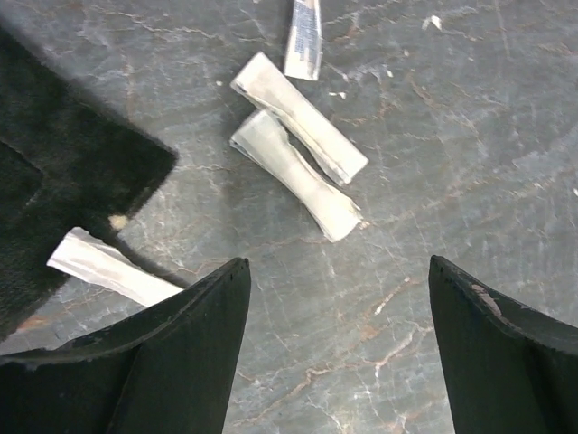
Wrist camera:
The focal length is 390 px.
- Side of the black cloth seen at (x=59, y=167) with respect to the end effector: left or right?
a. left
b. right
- a
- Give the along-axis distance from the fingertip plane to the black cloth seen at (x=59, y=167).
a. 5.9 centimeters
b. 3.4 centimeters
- a
